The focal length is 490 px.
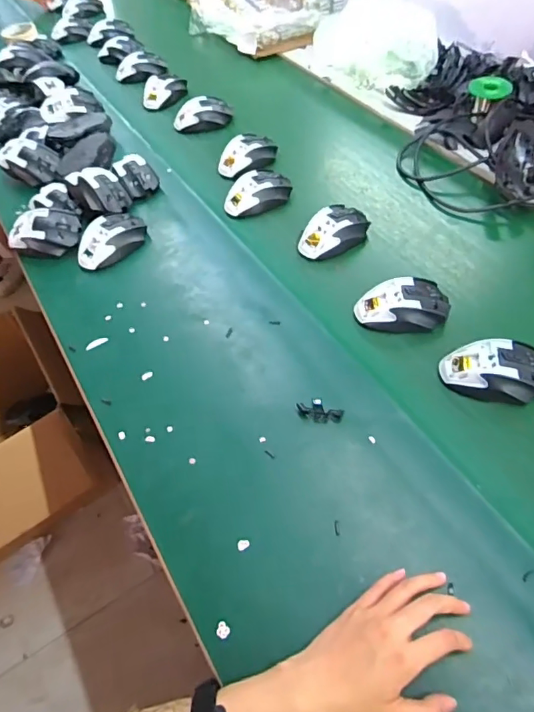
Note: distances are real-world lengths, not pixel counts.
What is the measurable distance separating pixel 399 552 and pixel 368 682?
0.125 meters

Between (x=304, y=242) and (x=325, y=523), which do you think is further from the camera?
(x=304, y=242)

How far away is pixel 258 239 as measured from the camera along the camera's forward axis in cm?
75.1

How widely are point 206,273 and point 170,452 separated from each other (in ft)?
0.947

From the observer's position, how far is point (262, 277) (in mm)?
694

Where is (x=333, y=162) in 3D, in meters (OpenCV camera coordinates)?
(0.120, -0.348, 0.873)

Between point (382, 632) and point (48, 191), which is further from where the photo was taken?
point (48, 191)

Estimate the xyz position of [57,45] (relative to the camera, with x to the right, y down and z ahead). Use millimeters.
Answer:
(-518, -769, 1204)

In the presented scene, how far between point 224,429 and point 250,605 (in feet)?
0.604

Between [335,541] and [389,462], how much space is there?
4.02 inches

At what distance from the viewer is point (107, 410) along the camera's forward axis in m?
0.578

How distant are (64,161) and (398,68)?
65.9cm

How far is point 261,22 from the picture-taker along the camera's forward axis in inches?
42.66

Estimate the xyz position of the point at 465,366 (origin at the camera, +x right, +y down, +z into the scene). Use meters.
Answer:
(0.228, 0.013, 0.559)

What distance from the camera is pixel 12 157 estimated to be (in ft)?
2.795

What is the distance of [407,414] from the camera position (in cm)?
54.3

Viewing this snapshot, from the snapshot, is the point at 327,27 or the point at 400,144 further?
the point at 327,27

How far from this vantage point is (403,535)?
0.477 m

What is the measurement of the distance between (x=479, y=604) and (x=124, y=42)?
1.330 m

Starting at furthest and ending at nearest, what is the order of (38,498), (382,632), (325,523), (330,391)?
(38,498) → (330,391) → (325,523) → (382,632)

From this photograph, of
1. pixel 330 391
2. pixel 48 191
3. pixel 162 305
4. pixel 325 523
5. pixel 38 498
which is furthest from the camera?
pixel 38 498

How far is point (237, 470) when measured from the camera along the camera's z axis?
524 mm

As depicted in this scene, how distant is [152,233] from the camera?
774 mm
